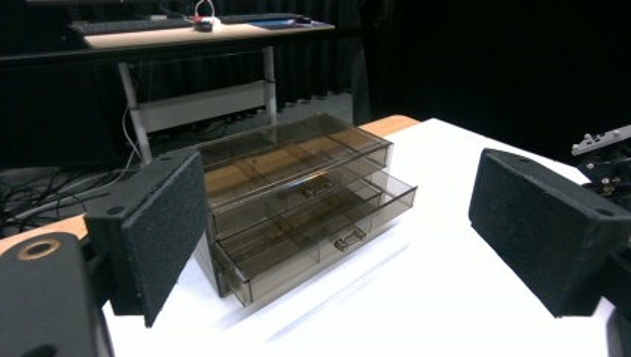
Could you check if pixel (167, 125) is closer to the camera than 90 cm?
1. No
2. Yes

1

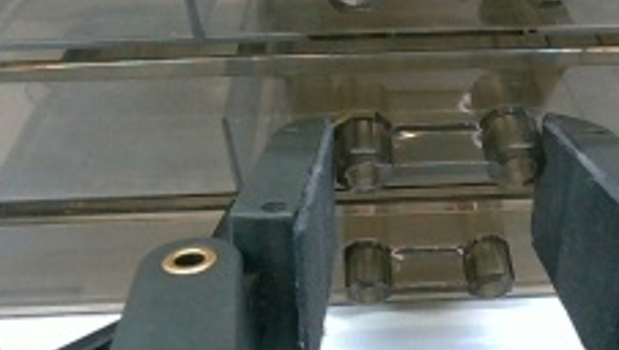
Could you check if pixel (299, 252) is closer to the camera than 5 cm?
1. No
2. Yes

1

